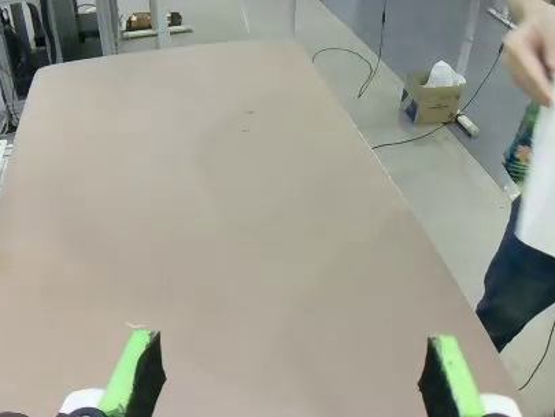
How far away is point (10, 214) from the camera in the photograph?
2.166ft

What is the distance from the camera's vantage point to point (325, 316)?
1.823ft

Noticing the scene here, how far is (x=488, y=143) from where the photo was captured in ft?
7.801

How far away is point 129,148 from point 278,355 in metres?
0.446

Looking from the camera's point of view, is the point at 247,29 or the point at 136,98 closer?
the point at 136,98

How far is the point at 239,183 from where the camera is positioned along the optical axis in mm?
725

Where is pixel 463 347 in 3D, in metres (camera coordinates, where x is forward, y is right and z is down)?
(0.521, 0.214, 0.160)

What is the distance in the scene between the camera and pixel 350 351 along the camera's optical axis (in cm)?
52.1

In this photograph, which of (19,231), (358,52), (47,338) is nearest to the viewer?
(47,338)

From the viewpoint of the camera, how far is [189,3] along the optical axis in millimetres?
3706

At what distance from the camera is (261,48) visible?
1.069 meters

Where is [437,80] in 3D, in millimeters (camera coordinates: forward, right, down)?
(2332, 813, -641)

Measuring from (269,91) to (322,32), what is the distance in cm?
258.5

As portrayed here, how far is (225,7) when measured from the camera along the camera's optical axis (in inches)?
142.82

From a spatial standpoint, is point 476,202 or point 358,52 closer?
point 476,202

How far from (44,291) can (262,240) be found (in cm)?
28.9

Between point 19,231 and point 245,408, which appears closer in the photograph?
point 245,408

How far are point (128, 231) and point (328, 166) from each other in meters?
0.319

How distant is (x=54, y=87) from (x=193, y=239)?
1.822 feet

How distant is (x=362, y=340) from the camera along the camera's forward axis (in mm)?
530

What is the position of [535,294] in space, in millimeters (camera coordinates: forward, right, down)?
(804, 470, 158)

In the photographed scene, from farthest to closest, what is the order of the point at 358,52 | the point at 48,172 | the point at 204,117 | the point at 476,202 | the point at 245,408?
the point at 358,52 → the point at 476,202 → the point at 204,117 → the point at 48,172 → the point at 245,408

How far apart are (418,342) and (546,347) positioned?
133.8 cm
